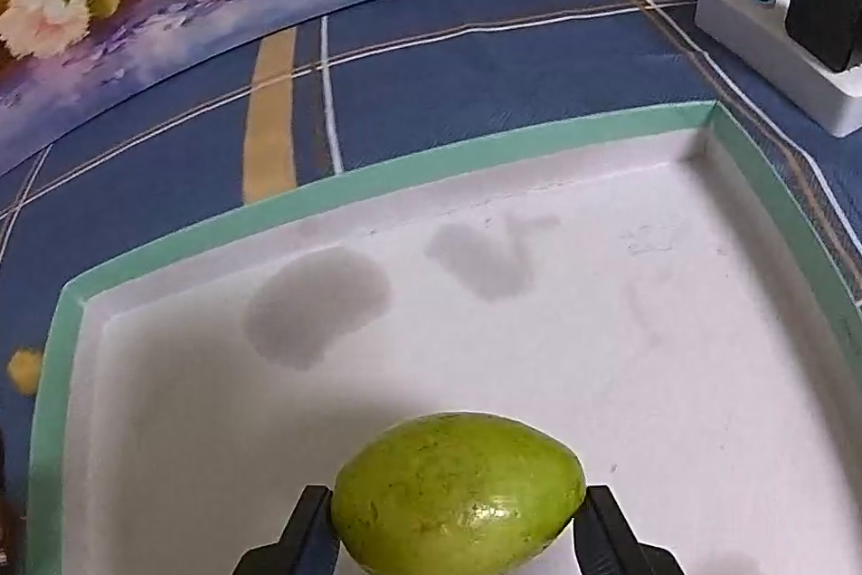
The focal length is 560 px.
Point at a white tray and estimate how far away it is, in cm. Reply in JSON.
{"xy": [601, 283], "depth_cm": 19.1}
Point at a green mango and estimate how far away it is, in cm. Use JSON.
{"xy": [451, 500], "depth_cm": 10.1}
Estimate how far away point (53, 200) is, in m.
0.282
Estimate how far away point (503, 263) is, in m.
0.201
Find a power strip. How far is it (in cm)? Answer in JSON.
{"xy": [737, 9], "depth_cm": 22.5}
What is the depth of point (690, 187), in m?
0.204
